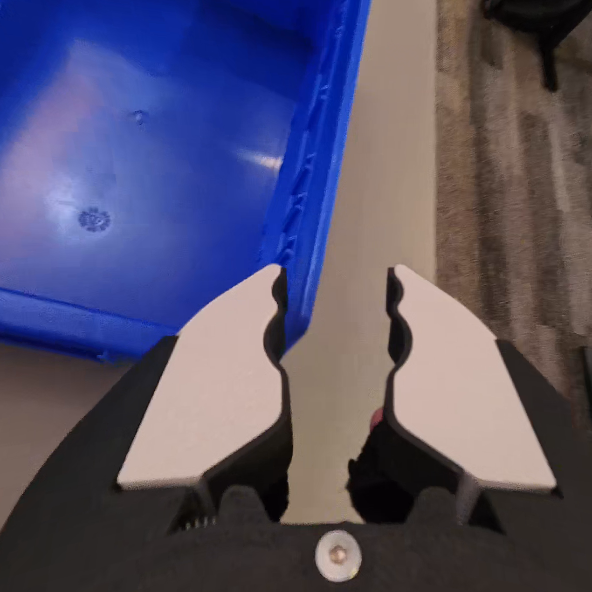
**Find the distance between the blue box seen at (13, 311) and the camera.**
14.8 centimeters.

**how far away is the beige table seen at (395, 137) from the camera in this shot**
30.8 centimeters.

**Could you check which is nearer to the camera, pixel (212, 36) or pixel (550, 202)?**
Pixel (212, 36).

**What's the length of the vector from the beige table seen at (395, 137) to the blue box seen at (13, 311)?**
28.3 centimeters.

